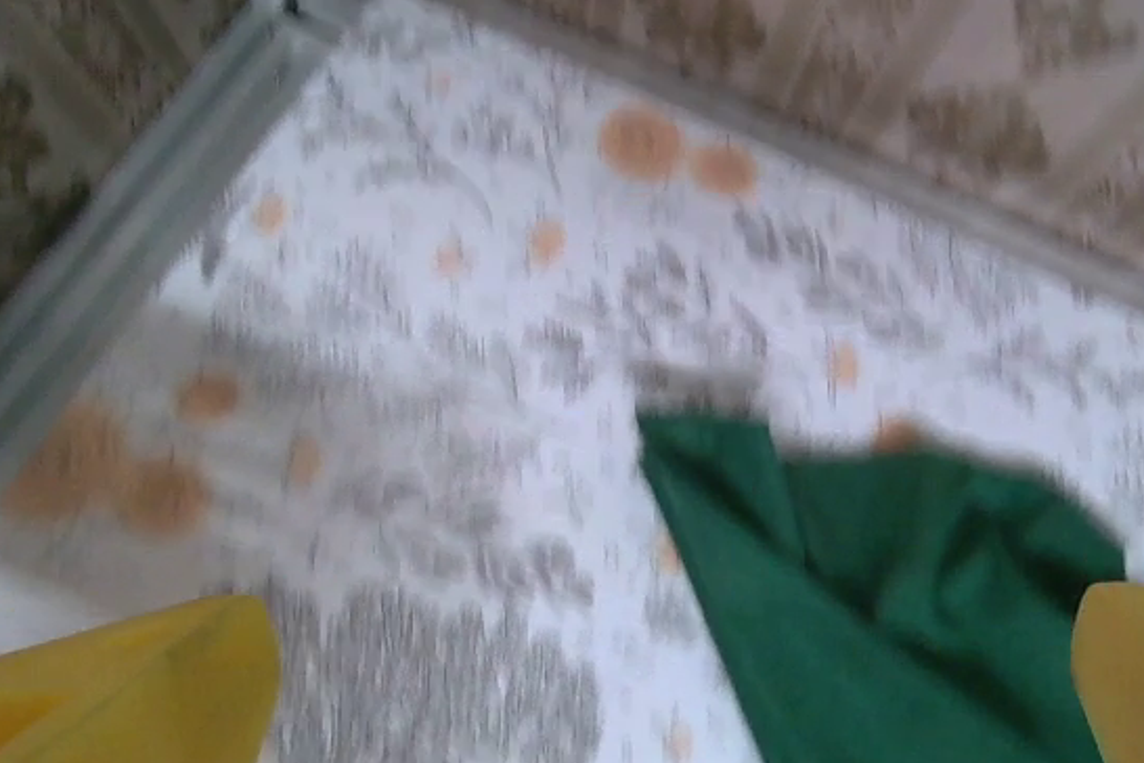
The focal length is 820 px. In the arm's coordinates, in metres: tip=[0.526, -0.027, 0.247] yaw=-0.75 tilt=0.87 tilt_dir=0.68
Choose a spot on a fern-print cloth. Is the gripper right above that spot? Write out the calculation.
Fern-print cloth: at (392, 359)
Going straight down, the gripper lands at: (576, 661)
Offset right in the picture ~ -0.077 m
Offset up in the picture ~ 0.115 m
Picture right, in the arm's axes = (cos(yaw), sin(yaw)) = (cos(-0.75), sin(-0.75)) = (0.732, -0.682)
Picture up, in the arm's axes = (-sin(yaw), cos(yaw)) = (0.682, 0.732)
Move = offset right * picture right + offset up * picture up = -0.077 * (0.732, -0.682) + 0.115 * (0.682, 0.732) = (0.022, 0.137) m
Target = tip + move = (0.526, -0.027) + (0.022, 0.137) = (0.548, 0.110) m
Length of the move = sqrt(0.022**2 + 0.137**2) = 0.139 m
Lined up (within 0.02 m)? 0.139 >= 0.02, so no
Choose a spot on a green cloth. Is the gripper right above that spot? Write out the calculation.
Green cloth: at (891, 598)
Going straight down, the gripper lands at: (576, 661)
Offset right in the picture ~ 0.115 m
Offset up in the picture ~ 0.021 m
Picture right, in the arm's axes = (cos(yaw), sin(yaw)) = (cos(-0.75), sin(-0.75)) = (0.732, -0.682)
Picture up, in the arm's axes = (-sin(yaw), cos(yaw)) = (0.682, 0.732)
Move = offset right * picture right + offset up * picture up = 0.115 * (0.732, -0.682) + 0.021 * (0.682, 0.732) = (0.099, -0.063) m
Target = tip + move = (0.526, -0.027) + (0.099, -0.063) = (0.625, -0.090) m
Length of the move = sqrt(0.099**2 + (-0.063)**2) = 0.117 m
Lined up (within 0.02 m)? 0.117 >= 0.02, so no
